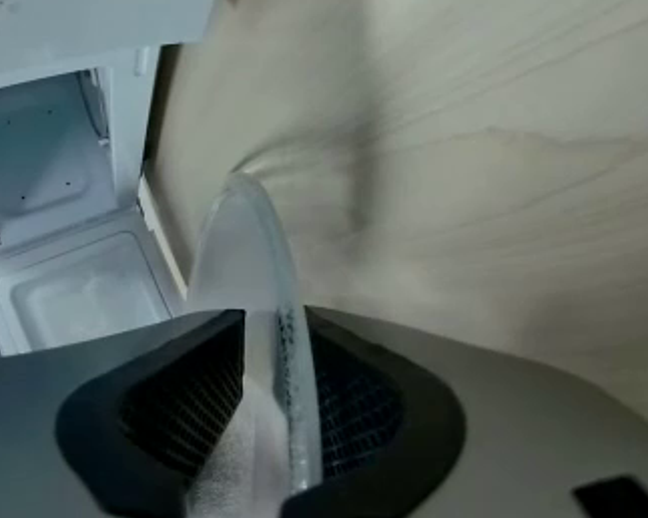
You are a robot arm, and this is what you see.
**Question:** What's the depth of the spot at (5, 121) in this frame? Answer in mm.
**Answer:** That's 249 millimeters.

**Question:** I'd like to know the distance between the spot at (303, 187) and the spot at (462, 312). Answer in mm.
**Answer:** My estimate is 77 millimeters.

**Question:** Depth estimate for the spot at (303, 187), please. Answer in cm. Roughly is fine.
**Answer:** Roughly 13 centimeters.

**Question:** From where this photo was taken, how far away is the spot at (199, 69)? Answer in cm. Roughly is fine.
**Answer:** Somewhere near 14 centimeters.

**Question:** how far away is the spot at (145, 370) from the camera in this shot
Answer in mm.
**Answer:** About 71 millimeters from the camera.

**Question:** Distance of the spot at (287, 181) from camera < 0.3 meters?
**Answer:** Yes

